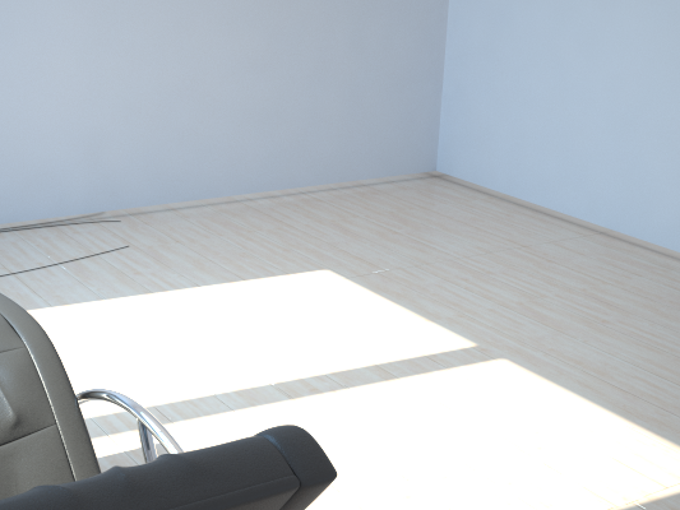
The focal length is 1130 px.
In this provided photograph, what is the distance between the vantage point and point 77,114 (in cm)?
652

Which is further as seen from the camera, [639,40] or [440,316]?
[639,40]

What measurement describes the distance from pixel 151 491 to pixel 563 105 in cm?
565

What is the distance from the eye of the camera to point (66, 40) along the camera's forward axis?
251 inches

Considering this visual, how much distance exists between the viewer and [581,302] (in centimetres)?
569

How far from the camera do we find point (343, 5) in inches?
289

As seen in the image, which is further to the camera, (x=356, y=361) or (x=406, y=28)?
(x=406, y=28)

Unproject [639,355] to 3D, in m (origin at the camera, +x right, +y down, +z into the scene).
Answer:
(1.34, 0.45, 5.05)

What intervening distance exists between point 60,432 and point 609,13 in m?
4.76

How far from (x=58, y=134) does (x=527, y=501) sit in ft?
12.6

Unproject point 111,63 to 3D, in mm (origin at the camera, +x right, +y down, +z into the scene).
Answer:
(-1317, -1104, 6555)

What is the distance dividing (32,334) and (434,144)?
17.4 ft

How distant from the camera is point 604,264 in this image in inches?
249

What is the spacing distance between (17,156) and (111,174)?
1.93 ft

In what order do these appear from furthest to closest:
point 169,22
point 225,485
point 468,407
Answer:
point 169,22 > point 468,407 > point 225,485

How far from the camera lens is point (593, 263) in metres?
6.34

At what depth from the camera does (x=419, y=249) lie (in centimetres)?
645

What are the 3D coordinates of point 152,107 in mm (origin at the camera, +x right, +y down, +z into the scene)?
(-1119, -876, 6775)

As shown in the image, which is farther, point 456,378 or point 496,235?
point 496,235

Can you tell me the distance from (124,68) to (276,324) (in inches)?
86.6

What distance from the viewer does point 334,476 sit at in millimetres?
1997

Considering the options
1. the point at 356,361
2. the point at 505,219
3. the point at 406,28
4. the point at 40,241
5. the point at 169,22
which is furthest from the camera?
the point at 406,28

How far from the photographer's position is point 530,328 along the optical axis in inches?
209
